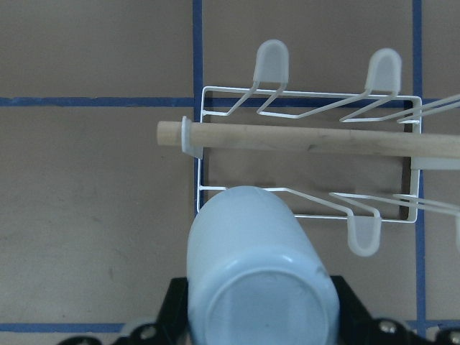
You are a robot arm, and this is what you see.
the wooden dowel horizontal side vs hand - right
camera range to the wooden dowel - 18.2 cm
